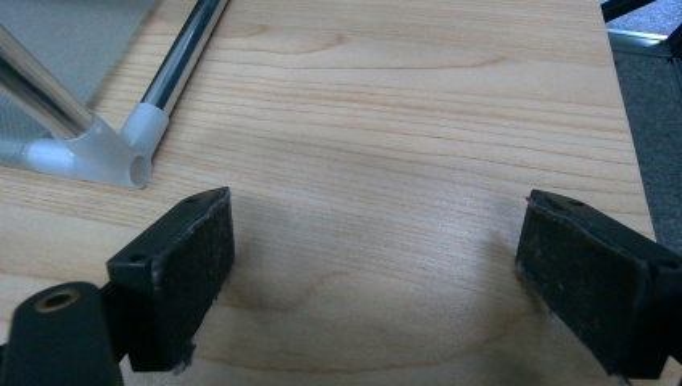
Compute the depth of the point at [544, 82] in camera coordinates. The distance between the camera and the point at [544, 82] comes out to 0.133 m.
From the point at [602, 370], how far is the point at [558, 129]? As the crow flies, the point at [602, 370] to the point at [558, 129] is 0.077 m.
Looking at this photo, is the point at [234, 343] or the point at [110, 66] farther from where the picture was taken? Given the point at [234, 343] and the point at [110, 66], the farther one from the lens is the point at [110, 66].
Depth to the point at [539, 348], please. Relative to the camera, the point at [539, 348] sits at a depth of 0.091 m.
The point at [558, 129] or the point at [602, 370], which one's closer? Depth-wise, of the point at [602, 370] and the point at [558, 129], the nearer is the point at [602, 370].
Has the point at [42, 131] got more than 0.05 m of space between it and the camera? Yes or no? yes
What is the true 3D distance from the point at [42, 131] to the point at [539, 348]? distance from the point at [42, 131] to the point at [539, 348] is roughly 0.168 m
how far apart the point at [110, 66] and the point at [544, 82] The straight-line distance between the point at [110, 66] and the point at [544, 82] is 0.168 m.
